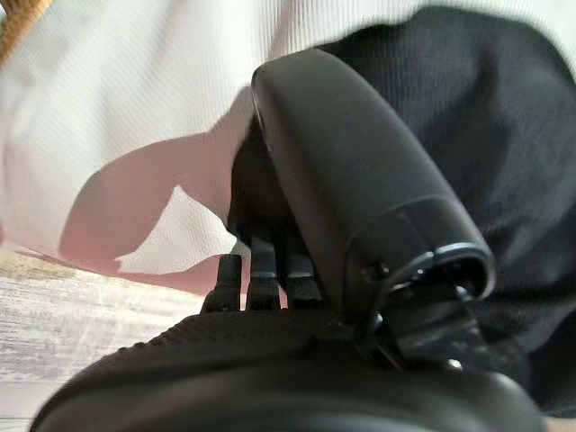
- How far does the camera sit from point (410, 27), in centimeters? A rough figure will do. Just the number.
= 11
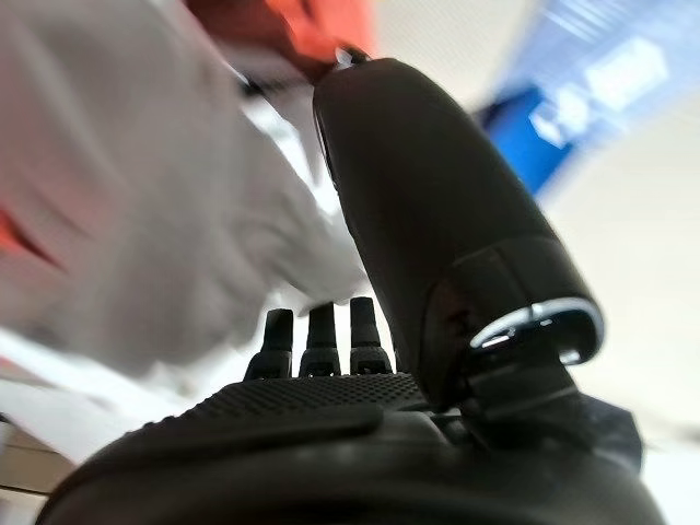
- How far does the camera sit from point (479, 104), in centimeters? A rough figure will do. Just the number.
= 17
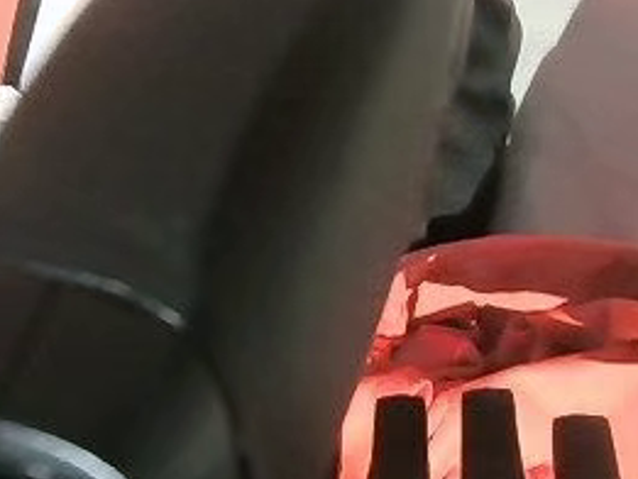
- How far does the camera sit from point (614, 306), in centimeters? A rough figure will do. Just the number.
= 28
